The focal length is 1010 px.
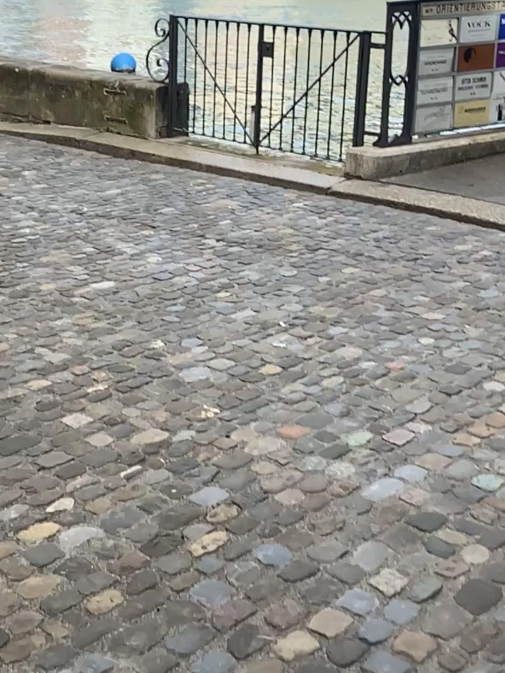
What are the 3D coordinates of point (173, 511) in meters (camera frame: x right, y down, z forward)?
(-0.22, 0.48, 2.79)

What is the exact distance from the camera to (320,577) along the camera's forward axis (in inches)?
99.3

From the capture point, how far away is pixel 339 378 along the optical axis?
3681 millimetres

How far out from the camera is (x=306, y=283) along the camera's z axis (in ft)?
15.4

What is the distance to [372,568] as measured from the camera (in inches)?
101

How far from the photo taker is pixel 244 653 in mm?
2241

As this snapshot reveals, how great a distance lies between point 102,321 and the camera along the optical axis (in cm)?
416

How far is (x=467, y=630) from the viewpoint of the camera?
2352 mm

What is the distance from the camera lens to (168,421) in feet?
10.9

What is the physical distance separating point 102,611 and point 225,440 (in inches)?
36.7

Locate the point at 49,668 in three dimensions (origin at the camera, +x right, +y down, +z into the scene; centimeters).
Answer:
(-43, 70, 217)

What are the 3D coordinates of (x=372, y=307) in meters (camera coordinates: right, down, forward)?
(0.52, -0.13, 4.42)

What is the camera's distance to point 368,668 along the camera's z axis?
2216 mm
